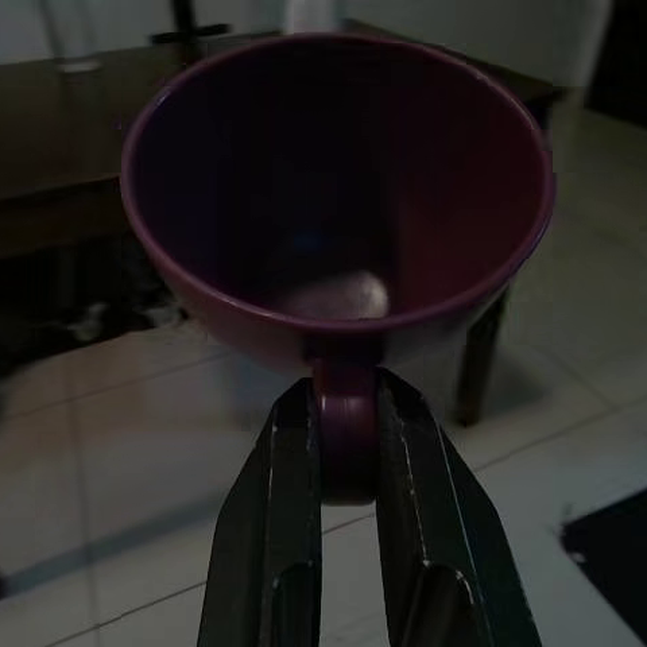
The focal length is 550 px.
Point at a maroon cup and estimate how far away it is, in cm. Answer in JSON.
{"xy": [337, 196], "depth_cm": 15.1}
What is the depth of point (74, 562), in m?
0.935
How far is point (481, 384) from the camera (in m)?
1.031
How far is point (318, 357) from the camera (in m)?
0.101
